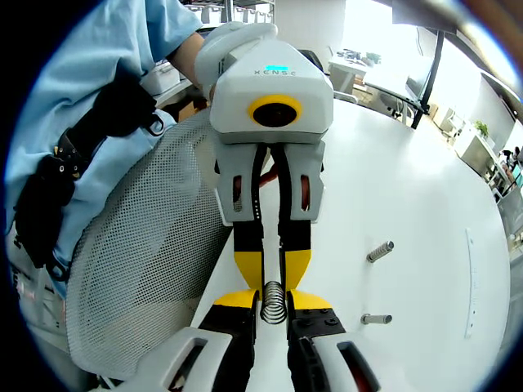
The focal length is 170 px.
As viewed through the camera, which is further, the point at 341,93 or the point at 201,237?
the point at 341,93

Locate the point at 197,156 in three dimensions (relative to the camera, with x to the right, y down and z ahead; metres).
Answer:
(-0.113, -0.082, 0.250)

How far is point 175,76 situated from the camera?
3.053 ft

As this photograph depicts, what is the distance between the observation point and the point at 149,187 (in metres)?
0.191

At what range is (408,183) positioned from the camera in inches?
12.40

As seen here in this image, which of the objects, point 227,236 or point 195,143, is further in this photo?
point 227,236

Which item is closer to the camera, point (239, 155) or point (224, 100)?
point (224, 100)

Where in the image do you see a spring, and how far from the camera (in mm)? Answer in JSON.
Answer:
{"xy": [273, 300], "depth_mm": 108}

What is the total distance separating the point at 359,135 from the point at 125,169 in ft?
1.706

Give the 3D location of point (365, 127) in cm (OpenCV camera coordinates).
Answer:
(30.2, -25.5, 43.8)

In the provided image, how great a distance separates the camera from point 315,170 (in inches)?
4.94

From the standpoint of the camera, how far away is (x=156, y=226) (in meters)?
0.203

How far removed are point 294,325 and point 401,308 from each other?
0.823ft

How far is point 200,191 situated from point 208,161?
1.99 inches

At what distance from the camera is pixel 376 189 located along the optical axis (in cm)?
30.5

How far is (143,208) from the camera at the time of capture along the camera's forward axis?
186 mm

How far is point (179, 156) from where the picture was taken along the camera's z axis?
22.3cm

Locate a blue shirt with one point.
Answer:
(123, 49)

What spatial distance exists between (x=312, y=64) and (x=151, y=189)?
0.228 metres
